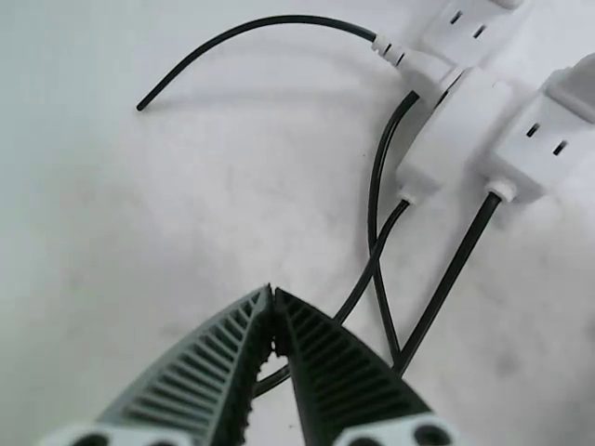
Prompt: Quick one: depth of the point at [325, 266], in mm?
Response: about 163 millimetres

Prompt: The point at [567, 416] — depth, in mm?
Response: about 145 millimetres

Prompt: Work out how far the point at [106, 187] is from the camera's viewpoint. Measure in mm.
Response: about 180 millimetres

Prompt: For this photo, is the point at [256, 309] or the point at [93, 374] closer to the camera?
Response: the point at [256, 309]

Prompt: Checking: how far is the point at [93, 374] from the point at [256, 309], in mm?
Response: about 93 millimetres

